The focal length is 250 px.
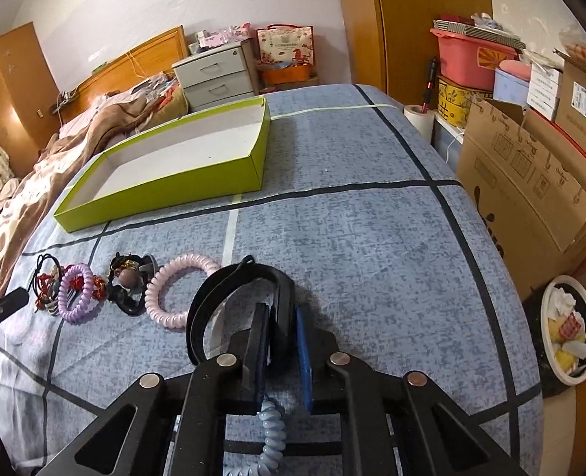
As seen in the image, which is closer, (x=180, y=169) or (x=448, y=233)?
(x=448, y=233)

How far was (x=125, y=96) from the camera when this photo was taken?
1.187 metres

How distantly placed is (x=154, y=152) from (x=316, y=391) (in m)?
0.362

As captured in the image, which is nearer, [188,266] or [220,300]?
[220,300]

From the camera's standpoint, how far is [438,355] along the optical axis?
0.317ft

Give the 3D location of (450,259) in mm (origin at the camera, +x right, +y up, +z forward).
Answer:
(96, -12, 130)

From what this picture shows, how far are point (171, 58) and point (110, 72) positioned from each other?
58.2 cm

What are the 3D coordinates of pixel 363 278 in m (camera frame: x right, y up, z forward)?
(0.039, -0.022, 0.133)

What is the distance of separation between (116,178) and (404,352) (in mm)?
384

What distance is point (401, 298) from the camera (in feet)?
0.397

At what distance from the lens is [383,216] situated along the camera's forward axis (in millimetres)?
159

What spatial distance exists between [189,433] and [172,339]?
0.095 m

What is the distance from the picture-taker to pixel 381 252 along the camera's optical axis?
141mm

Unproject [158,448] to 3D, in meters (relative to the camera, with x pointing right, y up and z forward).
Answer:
(-0.036, -0.057, 0.042)

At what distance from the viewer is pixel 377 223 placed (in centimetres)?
15.6

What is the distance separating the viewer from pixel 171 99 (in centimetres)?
109.1

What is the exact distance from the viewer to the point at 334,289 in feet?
0.433

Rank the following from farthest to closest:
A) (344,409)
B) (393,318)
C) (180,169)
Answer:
(180,169) → (393,318) → (344,409)

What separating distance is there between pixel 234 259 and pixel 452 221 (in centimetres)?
15.0

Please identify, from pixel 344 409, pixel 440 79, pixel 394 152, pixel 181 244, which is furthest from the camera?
pixel 440 79

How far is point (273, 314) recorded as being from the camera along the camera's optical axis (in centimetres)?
11.5

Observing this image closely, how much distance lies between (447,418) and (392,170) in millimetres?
181

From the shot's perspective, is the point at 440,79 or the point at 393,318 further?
the point at 440,79
